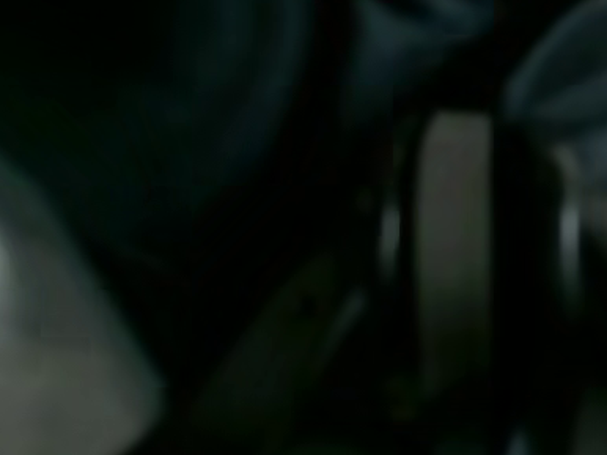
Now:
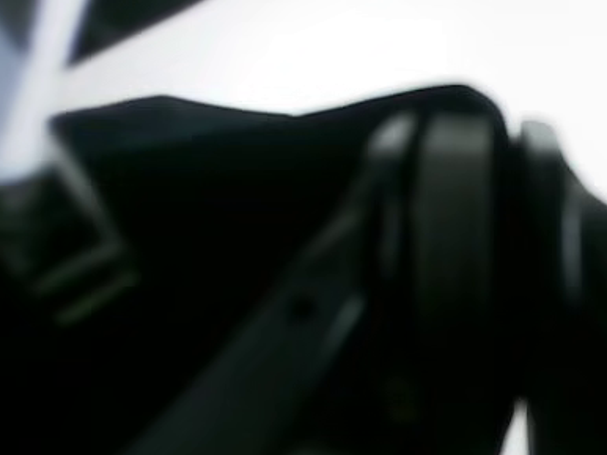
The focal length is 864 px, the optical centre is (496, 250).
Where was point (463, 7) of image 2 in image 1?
out of view
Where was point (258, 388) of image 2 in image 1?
on the gripper
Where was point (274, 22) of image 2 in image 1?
out of view
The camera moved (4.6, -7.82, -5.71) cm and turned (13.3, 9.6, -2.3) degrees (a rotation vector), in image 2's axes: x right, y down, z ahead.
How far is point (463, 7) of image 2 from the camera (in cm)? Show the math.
Same point in image 1: out of view, so can't triangulate
Depth ≈ 30.9 cm
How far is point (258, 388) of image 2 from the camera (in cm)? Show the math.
Same point in image 1: it moves with the camera, so can't triangulate
Depth ≈ 7.5 cm
